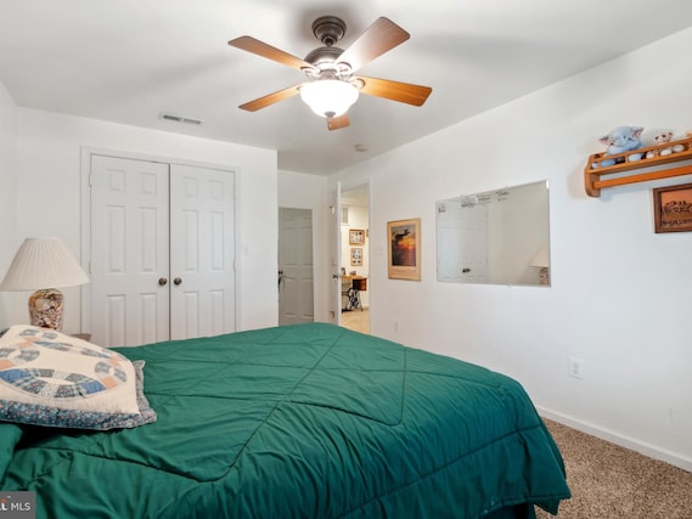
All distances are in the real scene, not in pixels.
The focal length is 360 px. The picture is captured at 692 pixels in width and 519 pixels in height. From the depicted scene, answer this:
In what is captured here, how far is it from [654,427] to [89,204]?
4413 mm

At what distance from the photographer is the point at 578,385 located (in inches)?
95.9

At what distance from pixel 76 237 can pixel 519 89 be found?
378 cm

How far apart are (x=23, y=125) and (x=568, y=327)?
4.43 m

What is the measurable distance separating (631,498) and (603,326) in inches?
38.1

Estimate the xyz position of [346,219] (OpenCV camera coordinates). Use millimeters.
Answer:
(-2, -913, 8118)

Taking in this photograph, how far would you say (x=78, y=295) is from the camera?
9.97 feet

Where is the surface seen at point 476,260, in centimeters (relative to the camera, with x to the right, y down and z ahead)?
(115, 1, 316)

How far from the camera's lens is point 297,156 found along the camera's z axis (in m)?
4.25

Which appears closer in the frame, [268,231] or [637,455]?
[637,455]

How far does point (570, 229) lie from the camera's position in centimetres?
248

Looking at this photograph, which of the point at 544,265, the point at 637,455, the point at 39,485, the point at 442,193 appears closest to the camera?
the point at 39,485

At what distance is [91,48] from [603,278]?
343 centimetres

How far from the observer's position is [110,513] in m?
0.71

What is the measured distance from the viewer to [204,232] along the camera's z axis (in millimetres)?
3652

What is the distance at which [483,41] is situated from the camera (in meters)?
2.06

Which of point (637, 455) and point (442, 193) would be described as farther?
point (442, 193)

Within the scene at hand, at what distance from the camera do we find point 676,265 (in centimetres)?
201

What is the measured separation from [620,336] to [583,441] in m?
0.71

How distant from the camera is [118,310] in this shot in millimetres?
3206

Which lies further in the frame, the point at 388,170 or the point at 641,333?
the point at 388,170

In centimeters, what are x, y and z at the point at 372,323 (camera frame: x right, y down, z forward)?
(32, 77, 427)

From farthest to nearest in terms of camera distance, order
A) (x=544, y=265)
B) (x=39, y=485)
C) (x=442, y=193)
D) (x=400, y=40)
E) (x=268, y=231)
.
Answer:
1. (x=268, y=231)
2. (x=442, y=193)
3. (x=544, y=265)
4. (x=400, y=40)
5. (x=39, y=485)
